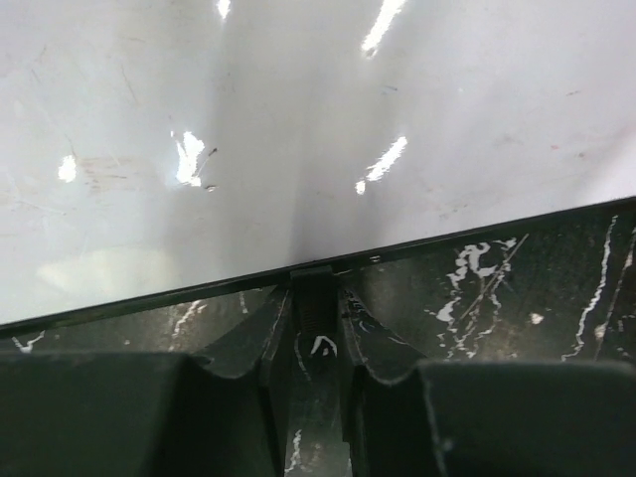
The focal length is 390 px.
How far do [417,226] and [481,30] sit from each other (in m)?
0.076

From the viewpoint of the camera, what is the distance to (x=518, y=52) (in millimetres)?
143

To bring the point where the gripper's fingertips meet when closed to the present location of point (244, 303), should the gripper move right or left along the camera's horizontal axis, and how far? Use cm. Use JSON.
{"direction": "left", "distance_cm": 2.7}

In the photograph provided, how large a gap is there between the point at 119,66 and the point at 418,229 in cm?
13.0

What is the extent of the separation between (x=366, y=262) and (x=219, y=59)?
0.095m

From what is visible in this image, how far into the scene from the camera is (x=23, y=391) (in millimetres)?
33

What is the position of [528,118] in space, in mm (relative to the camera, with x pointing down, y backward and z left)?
(-47, -147, -80)

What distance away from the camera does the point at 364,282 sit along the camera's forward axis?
0.153 m

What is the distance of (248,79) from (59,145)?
0.078 m

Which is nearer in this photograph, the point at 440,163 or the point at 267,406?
the point at 267,406

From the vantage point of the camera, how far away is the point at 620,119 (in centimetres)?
14.5

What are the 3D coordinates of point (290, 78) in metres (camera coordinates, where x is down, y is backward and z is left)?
(-0.061, -0.144, 0.011)

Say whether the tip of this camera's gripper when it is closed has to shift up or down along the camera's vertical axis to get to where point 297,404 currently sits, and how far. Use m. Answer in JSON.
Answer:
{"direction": "down", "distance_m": 0.045}

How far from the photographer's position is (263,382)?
0.070 metres

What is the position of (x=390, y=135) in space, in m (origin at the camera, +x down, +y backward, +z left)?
(-0.041, -0.147, -0.027)

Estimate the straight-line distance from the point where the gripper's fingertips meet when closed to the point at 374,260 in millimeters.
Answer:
27

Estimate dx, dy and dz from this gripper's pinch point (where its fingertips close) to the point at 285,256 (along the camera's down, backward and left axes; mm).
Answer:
(-14, -1, 11)

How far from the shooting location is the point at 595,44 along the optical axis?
0.142 metres

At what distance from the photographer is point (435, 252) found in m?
0.154

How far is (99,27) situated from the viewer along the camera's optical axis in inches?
5.64

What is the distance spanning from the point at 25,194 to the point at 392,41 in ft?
0.493

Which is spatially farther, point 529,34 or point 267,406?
point 529,34

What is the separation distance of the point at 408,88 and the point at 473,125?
0.029m

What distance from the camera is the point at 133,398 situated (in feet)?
0.107
